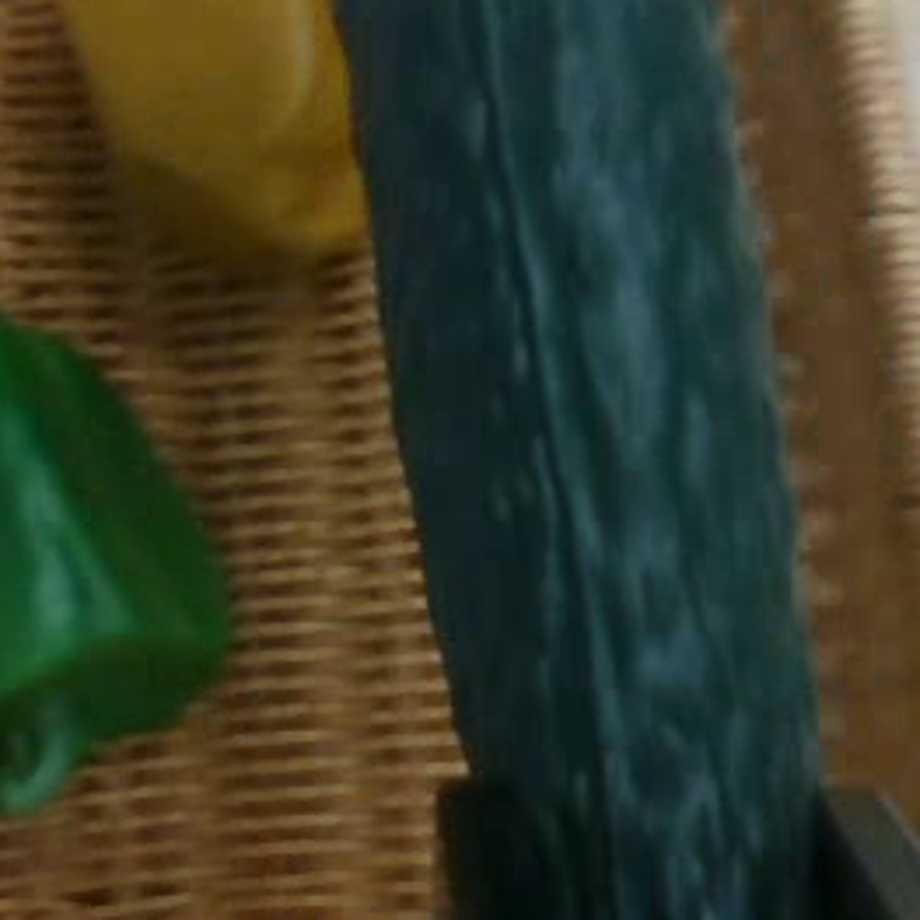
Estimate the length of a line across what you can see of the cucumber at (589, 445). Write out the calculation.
Physical span ≈ 2.9 cm
Endpoints: (411, 473), (777, 417)
Span in the image = √((777 - 411)² + (473 - 417)²) = 370 px
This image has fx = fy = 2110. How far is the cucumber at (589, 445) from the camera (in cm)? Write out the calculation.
Depth = focal length · physical span / span in the image = 2110 · 2.9 / 370 = 16.5 cm
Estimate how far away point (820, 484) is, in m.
0.348
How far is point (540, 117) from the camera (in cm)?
15.8
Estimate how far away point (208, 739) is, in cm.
39.9
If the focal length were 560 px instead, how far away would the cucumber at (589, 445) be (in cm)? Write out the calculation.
Depth = focal length · physical span / span in the image = 560 · 2.9 / 370 = 4.4 cm
